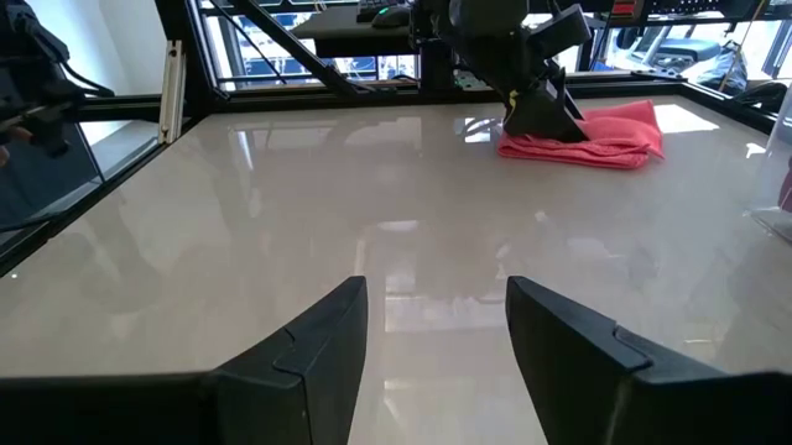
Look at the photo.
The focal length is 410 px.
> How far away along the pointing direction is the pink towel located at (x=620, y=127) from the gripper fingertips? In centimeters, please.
34.9 centimeters
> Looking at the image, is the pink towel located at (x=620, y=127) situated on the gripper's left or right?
Right
